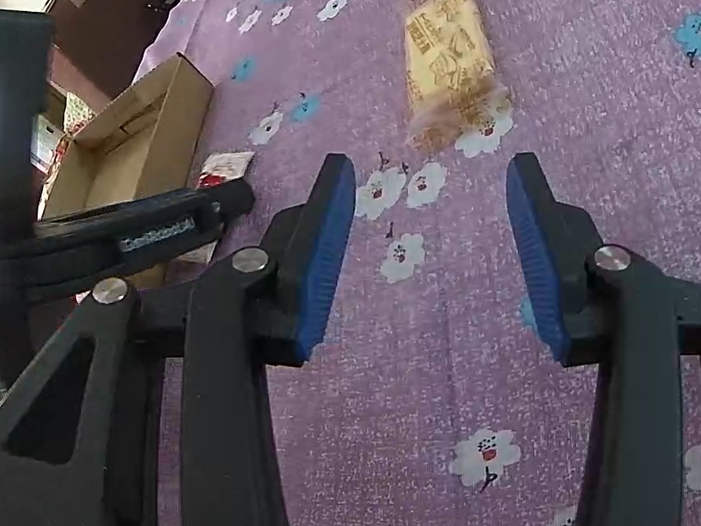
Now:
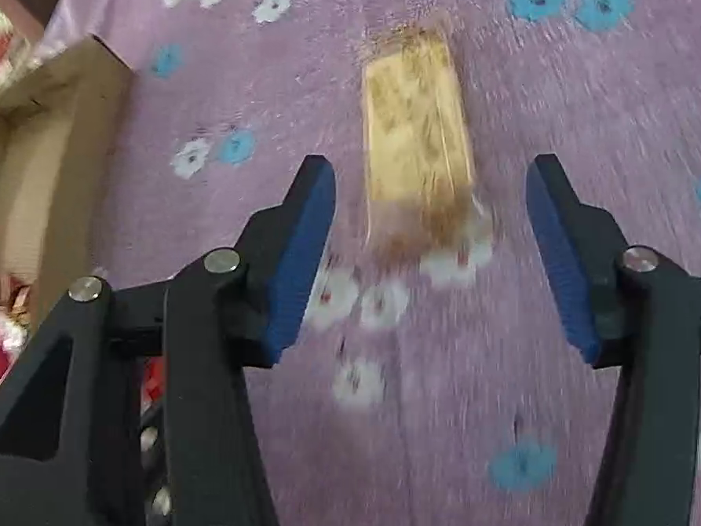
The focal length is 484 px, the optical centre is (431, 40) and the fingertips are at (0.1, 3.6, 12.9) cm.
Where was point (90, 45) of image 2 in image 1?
[175, 61]
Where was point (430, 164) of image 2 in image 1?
[456, 63]
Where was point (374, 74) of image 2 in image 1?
[413, 21]
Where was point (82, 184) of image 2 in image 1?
[165, 178]
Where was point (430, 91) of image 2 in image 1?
[455, 18]
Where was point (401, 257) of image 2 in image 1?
[439, 142]
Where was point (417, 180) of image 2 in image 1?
[447, 76]
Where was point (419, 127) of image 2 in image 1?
[447, 42]
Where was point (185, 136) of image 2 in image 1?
[262, 115]
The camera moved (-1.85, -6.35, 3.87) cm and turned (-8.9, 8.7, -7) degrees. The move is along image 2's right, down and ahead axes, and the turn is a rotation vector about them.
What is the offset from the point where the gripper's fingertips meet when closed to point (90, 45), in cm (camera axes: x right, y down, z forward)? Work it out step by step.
In image 1: (175, 61)
Lens distortion: noticeable, but triangulation still works here
Corrected for the turn = (175, 61) rotated by (8.9, -8.7, 7) degrees = (72, -56)
Parallax in y = -56 - 45 = -101 px
Pixels from centre = -56 - 40 = -96 px
Depth = (focal length * move down - pixels from centre * move ahead) / parallax = (484 * (-6.35) - (-96) * 3.87) / (-101) = (-3073.4 - (-371.52)) / (-101) = -2701.88 / (-101) = 26.8 cm
Right of the camera: about -23.1 cm
Down from the camera: about 0.3 cm
From the fingertips = (right, down, depth) - fingertips = (-23.1, 0.3, 26.8) - (0.1, 3.6, 12.9) = (-23.2, -3.3, 13.9) cm
Would closing now pinch that exact spot? no
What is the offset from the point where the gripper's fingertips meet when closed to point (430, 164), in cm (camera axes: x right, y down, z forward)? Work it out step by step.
In image 1: (456, 63)
Lens distortion: small
Corrected for the turn = (456, 63) rotated by (8.9, -8.7, 7) degrees = (384, -14)
Parallax in y = -14 - 164 = -178 px
Pixels from centre = -14 - 40 = -54 px
Depth = (focal length * move down - pixels from centre * move ahead) / parallax = (484 * (-6.35) - (-54) * 3.87) / (-178) = (-3073.4 - (-208.98)) / (-178) = -2864.42 / (-178) = 16.1 cm
Right of the camera = (x - centre x) * depth / focal length = (430 - 431) * 16.1 / 484 = 0.0 cm
Down from the camera = (y - centre y) * depth / focal length = (164 - 40) * 16.1 / 484 = 4.1 cm
From the fingertips = (right, down, depth) - fingertips = (0.0, 4.1, 16.1) - (0.1, 3.6, 12.9) = (-0.1, 0.5, 3.2) cm
Would closing now pinch that exact spot? no
